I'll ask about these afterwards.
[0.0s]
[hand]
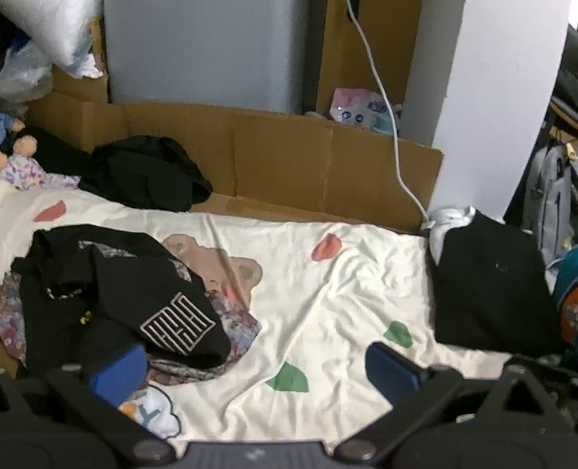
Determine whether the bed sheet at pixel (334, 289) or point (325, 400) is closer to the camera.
point (325, 400)
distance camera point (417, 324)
21.8 in
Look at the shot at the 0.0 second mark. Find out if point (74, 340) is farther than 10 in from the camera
yep
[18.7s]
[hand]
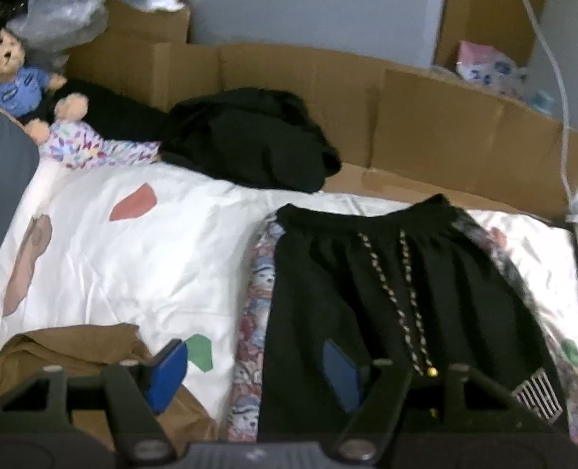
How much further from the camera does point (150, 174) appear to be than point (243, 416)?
7.0 in
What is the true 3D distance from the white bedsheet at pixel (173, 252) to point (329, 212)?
9.0 in
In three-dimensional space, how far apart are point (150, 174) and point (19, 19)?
16.4 in
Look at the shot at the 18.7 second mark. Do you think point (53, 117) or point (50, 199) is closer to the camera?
point (50, 199)
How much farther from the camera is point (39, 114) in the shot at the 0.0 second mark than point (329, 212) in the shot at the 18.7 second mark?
10.0 in
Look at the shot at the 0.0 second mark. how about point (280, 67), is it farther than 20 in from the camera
yep
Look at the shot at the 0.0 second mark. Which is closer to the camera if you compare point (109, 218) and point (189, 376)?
point (189, 376)
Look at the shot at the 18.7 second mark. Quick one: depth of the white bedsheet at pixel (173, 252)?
18.6 in
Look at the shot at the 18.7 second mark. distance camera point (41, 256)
16.6 in
